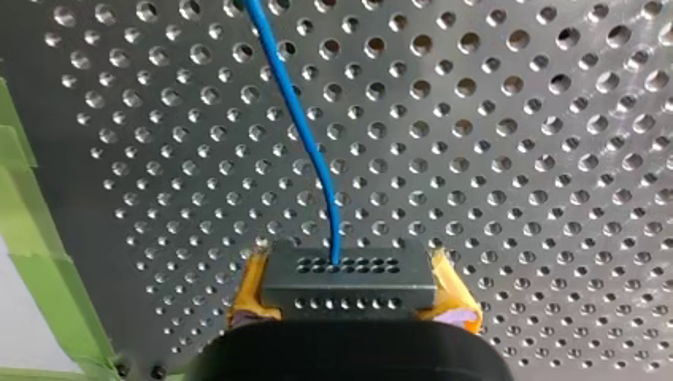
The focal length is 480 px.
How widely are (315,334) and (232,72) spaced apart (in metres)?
0.17

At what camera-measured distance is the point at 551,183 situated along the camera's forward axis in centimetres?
23.9

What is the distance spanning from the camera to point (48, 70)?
0.767 feet

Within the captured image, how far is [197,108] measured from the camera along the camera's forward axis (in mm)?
237

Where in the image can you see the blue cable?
[302, 126]

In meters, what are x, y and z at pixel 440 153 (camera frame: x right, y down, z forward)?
(0.050, -0.025, 0.237)

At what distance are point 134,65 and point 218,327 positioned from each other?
0.18 m

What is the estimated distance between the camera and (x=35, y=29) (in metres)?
0.22

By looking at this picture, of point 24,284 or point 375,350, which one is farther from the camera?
point 24,284

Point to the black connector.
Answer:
[346, 280]

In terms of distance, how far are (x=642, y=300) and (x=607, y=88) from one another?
0.449 feet

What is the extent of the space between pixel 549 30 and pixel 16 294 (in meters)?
0.37

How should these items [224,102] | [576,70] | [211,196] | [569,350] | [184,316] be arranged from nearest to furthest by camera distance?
[576,70]
[224,102]
[211,196]
[569,350]
[184,316]

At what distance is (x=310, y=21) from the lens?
207mm

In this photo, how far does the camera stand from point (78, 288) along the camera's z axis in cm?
32.1

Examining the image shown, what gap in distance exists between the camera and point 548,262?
26.8 cm

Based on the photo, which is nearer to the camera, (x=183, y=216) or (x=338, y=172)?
(x=338, y=172)

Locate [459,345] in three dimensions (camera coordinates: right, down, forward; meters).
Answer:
(0.020, 0.024, 0.080)

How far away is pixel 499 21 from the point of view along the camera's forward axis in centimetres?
20.0
